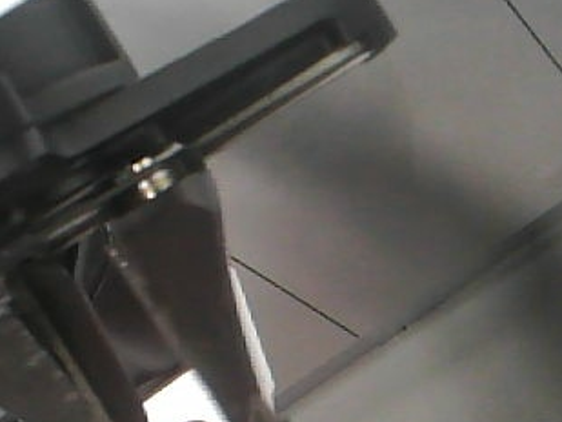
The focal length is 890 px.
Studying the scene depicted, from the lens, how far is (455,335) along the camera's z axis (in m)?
1.253

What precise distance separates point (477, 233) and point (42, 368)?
1051mm

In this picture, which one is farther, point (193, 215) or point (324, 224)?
point (324, 224)

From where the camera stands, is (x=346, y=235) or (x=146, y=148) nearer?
(x=146, y=148)

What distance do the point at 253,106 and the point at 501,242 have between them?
3.453 ft

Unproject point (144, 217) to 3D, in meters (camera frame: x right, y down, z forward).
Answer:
(-0.027, 0.001, 0.176)

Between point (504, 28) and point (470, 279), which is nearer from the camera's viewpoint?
point (504, 28)

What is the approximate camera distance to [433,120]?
104.0cm

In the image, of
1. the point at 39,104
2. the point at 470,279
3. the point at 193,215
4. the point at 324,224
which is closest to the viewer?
the point at 39,104

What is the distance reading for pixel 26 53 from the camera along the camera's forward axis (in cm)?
16.4

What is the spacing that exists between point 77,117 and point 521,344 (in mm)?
1096

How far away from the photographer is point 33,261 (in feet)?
0.577

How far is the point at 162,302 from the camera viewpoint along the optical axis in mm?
180

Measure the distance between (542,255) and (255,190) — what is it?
0.414 metres

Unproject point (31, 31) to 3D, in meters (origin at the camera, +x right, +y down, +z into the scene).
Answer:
(-0.047, -0.034, 0.166)

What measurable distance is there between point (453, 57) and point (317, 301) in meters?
0.383

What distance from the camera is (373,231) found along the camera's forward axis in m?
1.136

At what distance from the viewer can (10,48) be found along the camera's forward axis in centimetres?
16.2

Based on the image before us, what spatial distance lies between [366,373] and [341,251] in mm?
250

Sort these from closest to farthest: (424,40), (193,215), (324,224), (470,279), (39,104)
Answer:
(39,104), (193,215), (424,40), (324,224), (470,279)

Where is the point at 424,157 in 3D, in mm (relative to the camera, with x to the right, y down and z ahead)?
(164, -61, 1073)

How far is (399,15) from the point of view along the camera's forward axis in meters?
0.943

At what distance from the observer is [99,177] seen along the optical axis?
7.12 inches
